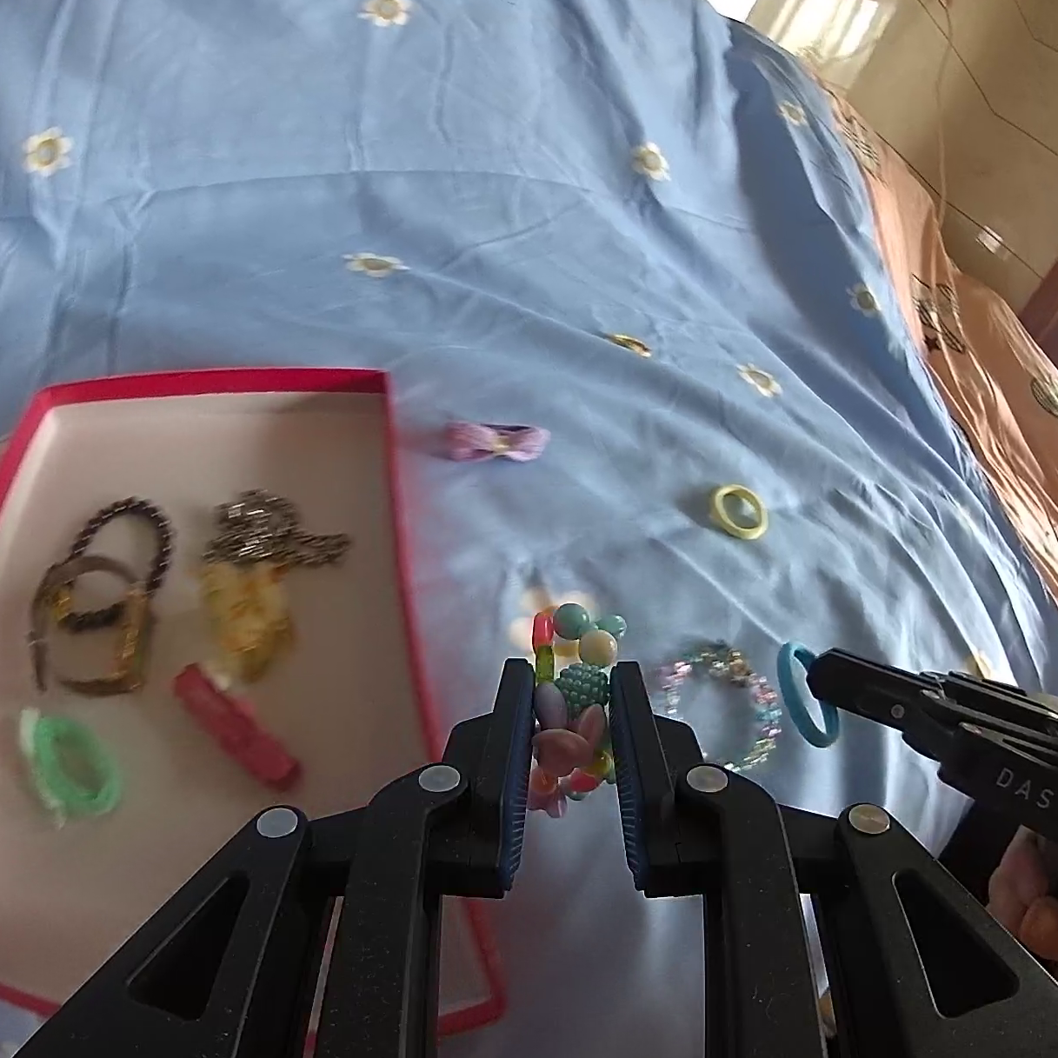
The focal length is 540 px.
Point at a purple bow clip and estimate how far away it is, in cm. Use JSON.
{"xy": [471, 442], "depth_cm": 25.6}
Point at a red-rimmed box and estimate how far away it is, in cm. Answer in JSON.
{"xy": [114, 442], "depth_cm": 20.1}
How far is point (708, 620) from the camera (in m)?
0.257
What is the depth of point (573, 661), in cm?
12.9
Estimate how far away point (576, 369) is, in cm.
34.1
